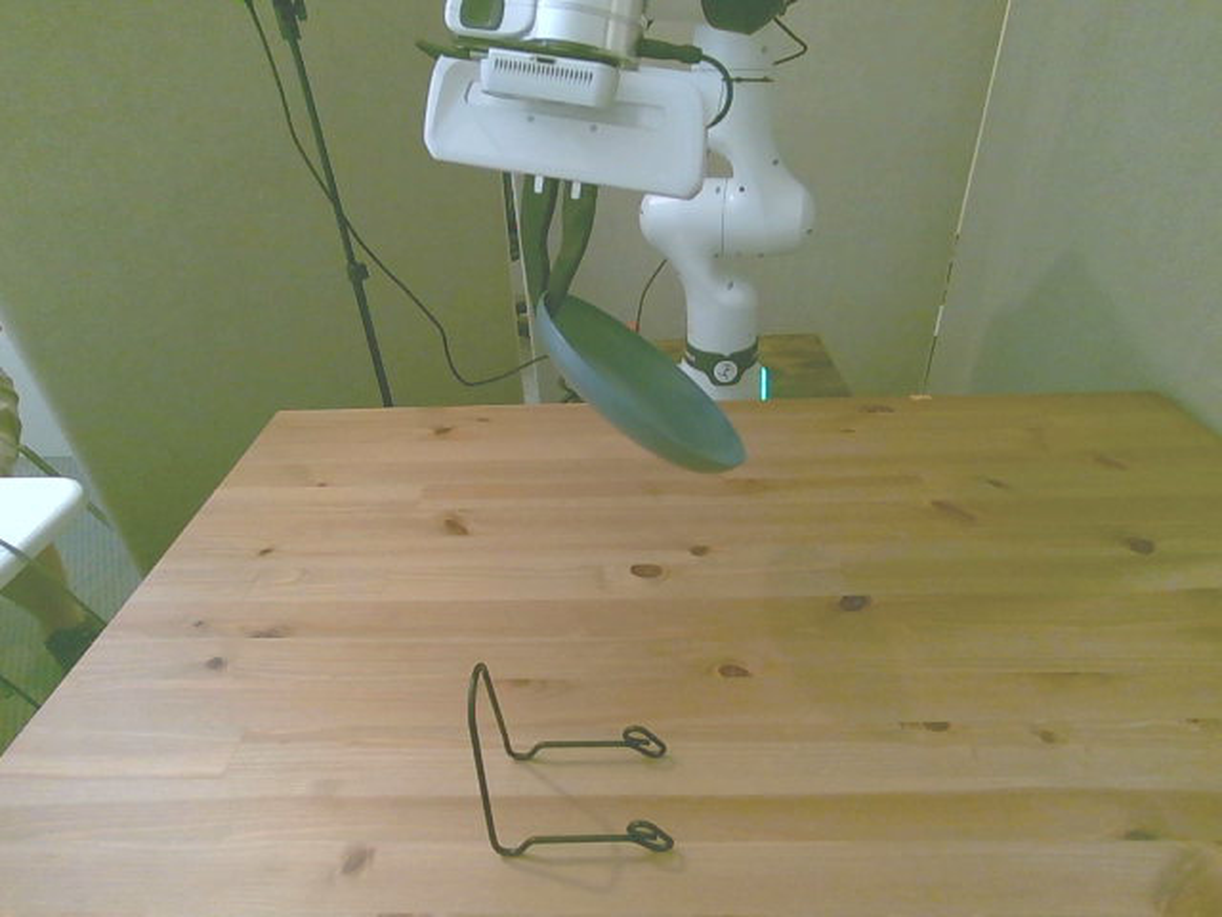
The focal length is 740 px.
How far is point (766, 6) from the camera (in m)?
0.534
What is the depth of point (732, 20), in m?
0.540
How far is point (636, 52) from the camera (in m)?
0.495
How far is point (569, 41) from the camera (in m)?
0.470
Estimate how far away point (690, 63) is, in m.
0.495
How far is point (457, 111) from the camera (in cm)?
52.1
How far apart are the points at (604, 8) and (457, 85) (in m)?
0.115
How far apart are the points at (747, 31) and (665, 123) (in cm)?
12.6
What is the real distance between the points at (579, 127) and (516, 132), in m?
0.045
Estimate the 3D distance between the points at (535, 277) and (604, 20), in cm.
17.2
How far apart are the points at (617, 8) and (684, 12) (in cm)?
10.3
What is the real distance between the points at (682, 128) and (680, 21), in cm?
13.0
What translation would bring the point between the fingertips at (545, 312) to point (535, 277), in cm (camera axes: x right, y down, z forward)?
-0.6, -2.2, -1.7
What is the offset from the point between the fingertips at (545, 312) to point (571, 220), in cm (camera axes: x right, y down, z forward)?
2.2, -5.9, -3.4
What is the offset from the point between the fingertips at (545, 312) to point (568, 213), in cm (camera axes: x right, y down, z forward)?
1.9, -6.4, -3.5
